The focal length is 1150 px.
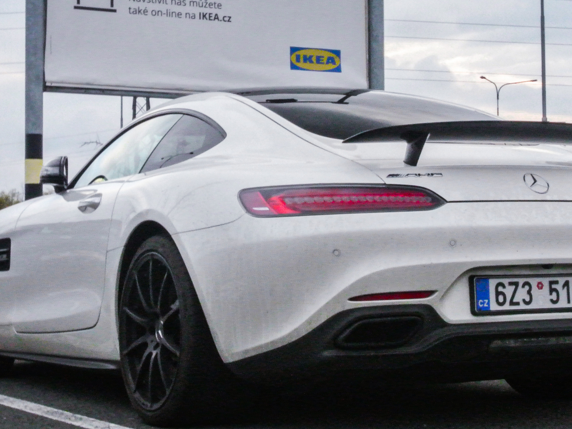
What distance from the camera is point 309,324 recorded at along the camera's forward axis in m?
3.78

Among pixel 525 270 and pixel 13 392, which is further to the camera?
pixel 13 392

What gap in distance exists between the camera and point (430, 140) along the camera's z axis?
165 inches

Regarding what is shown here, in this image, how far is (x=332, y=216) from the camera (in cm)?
379

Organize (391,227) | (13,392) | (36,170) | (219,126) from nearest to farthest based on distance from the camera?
(391,227) < (219,126) < (13,392) < (36,170)

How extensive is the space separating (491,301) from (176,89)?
1141 cm

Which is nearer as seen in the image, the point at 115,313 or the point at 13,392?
the point at 115,313

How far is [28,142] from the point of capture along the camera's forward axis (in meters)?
13.3

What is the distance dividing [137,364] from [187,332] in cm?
49

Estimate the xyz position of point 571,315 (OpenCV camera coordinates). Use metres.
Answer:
(1.00, 0.35, 4.02)

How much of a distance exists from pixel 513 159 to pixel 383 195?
2.11 ft

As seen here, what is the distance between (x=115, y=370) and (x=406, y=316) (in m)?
1.49

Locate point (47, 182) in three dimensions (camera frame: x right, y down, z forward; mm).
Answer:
(-1135, -153, 5501)

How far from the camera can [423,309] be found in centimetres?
380

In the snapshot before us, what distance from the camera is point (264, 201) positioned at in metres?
3.87

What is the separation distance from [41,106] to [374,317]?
10.7 meters

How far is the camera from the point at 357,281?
3.74 meters

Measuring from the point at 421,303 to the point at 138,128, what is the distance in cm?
203

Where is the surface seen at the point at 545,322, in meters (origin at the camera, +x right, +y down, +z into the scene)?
(0.90, 0.37, 3.96)

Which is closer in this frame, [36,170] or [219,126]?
[219,126]

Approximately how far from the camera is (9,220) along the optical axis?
5935 mm

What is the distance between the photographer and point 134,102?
18953 mm

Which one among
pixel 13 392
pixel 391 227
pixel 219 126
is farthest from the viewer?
pixel 13 392
